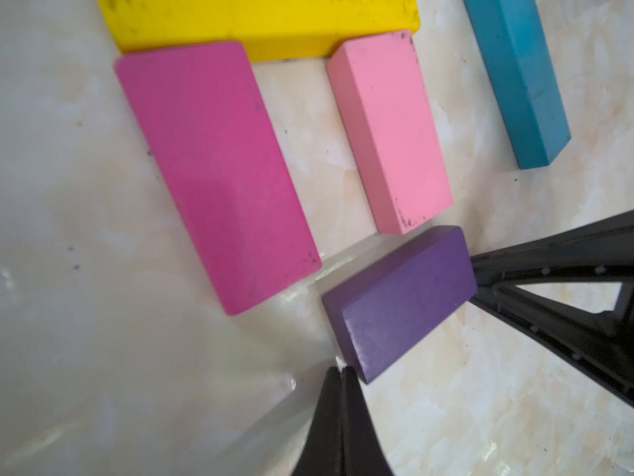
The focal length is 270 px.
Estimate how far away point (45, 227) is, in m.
0.060
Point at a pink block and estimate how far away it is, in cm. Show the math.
Location: (191, 90)
Opposite edges: (169, 189), (277, 143)
Size in pixels = √((277 - 169)² + (189 - 143)²) = 117 px
Real size ≈ 2.7 cm
Distance from the camera = focal length · real size / size in pixels = 270 · 2.7 / 117 = 6.2 cm
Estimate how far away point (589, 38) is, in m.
0.181
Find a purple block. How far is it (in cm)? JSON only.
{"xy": [392, 303], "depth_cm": 8.7}
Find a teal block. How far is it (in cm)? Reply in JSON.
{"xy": [505, 22], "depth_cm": 11.6}
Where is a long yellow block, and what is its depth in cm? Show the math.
Location: (281, 28)
Opposite edges: (111, 30), (416, 30)
Size in pixels = 416 - 111 = 305 px
Real size ≈ 8.4 cm
Distance from the camera = focal length · real size / size in pixels = 270 · 8.4 / 305 = 7.4 cm
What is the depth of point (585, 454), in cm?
19.8
